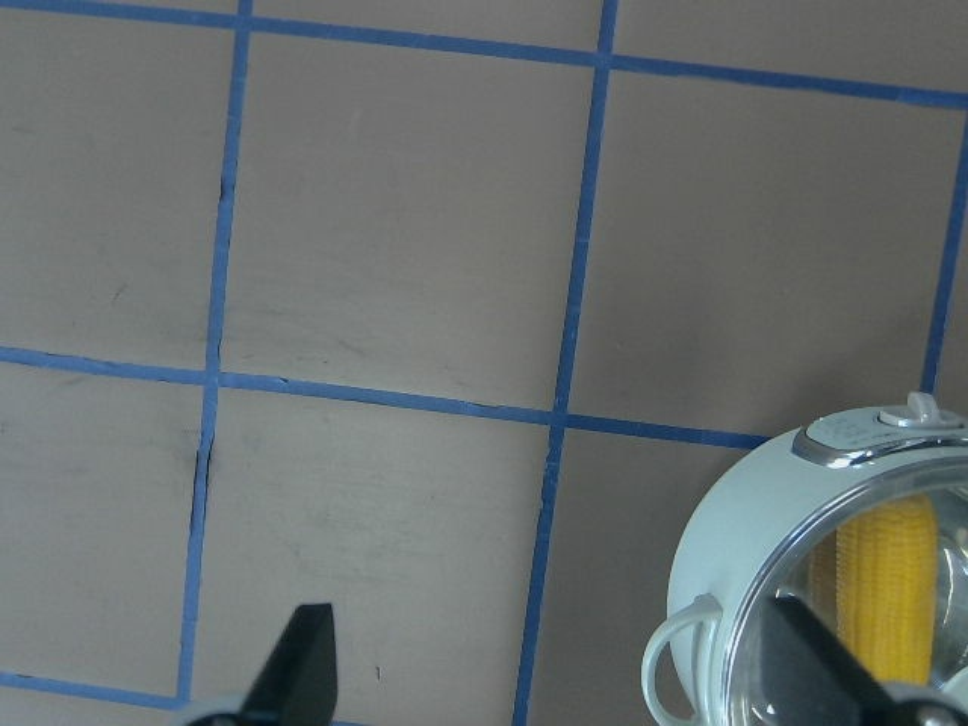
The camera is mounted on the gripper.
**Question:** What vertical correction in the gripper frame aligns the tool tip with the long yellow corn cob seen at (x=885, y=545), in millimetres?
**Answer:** Down by 64 millimetres.

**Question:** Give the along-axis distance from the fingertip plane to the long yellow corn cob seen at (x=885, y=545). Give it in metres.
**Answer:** 0.216 metres.

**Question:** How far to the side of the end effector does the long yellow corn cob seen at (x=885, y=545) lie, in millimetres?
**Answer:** Right by 205 millimetres.

